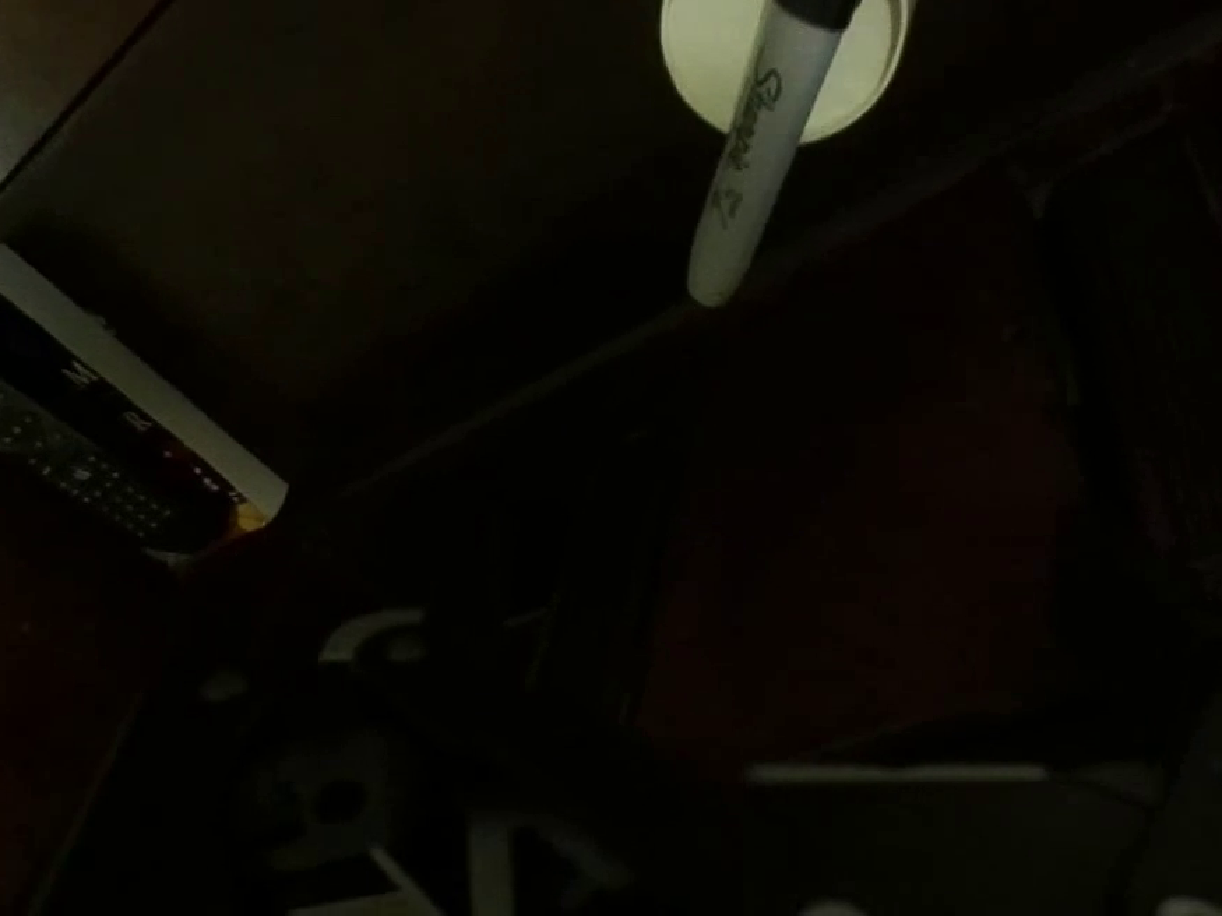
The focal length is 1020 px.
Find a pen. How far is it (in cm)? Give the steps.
Position in the image: (761, 134)
Endpoints: (743, 85), (810, 113)
Size in the image = √((810 - 743)² + (113 - 85)²) = 73 px
Physical size ≈ 1.8 cm
Depth = focal length · physical size / size in the image = 1020 · 1.8 / 73 = 25.2 cm
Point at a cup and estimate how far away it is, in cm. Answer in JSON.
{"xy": [707, 37], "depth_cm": 26.5}
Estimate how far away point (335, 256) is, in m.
0.473
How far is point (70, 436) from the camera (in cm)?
51.1
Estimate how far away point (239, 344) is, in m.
0.524
